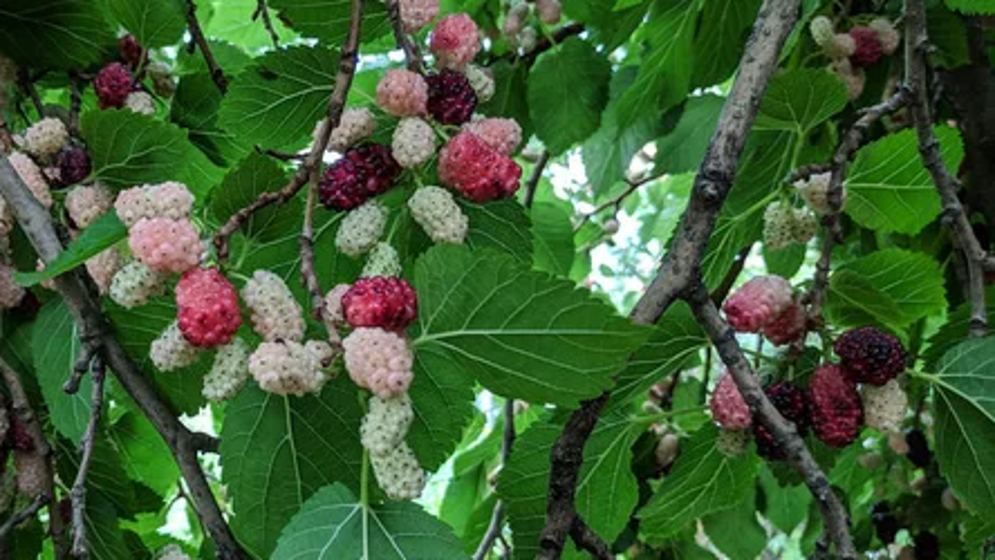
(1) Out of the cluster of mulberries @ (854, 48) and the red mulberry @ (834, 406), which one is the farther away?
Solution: The cluster of mulberries
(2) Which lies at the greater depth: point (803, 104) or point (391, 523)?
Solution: Point (803, 104)
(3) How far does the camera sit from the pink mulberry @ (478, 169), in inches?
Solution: 17.8 in
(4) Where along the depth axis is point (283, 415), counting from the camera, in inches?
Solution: 18.4 in
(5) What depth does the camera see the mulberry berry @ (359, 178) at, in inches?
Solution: 18.5 in
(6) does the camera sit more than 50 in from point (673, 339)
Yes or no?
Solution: No
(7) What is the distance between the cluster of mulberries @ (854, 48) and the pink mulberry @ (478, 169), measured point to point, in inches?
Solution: 14.9 in
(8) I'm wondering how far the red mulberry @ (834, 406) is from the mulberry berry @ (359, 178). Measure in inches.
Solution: 6.6 in
